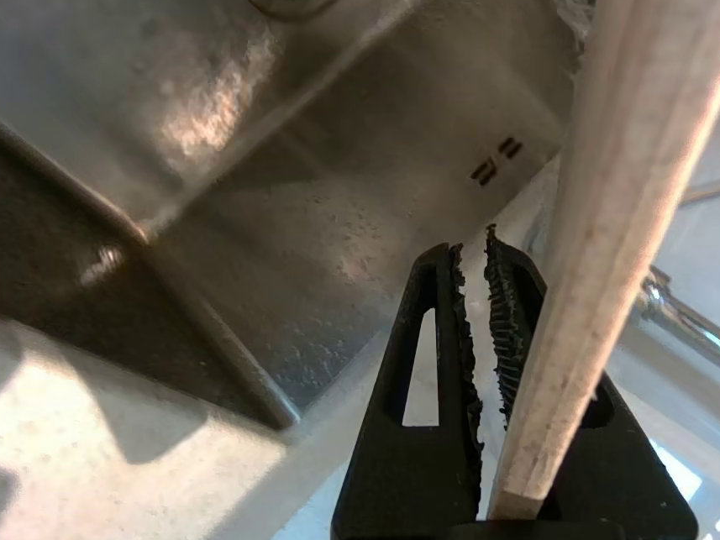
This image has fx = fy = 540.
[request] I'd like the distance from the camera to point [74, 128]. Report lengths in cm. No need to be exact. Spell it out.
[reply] thirty-seven centimetres
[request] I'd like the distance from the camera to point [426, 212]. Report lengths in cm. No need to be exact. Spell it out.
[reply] forty-one centimetres
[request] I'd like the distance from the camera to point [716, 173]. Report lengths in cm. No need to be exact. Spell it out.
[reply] forty-six centimetres
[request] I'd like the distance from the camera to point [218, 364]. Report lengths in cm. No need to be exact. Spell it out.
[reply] thirty-seven centimetres
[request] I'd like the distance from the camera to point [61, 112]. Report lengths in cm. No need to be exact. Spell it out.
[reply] thirty-six centimetres
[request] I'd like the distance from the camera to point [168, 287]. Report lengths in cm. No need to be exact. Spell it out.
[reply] forty-two centimetres
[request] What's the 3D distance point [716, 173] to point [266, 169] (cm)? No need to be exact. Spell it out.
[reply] forty centimetres
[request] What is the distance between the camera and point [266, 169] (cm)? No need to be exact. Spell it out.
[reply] forty-five centimetres
